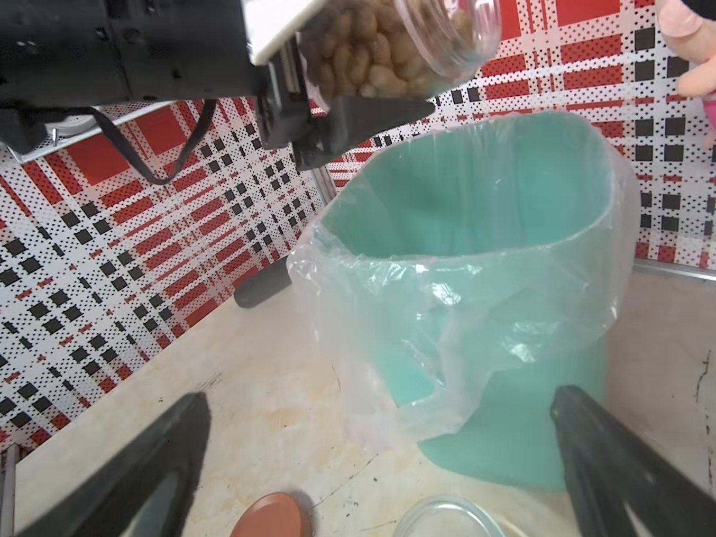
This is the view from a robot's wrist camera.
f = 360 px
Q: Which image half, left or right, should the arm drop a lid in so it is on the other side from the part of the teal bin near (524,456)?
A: Left
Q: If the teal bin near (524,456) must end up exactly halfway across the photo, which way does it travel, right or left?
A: Left
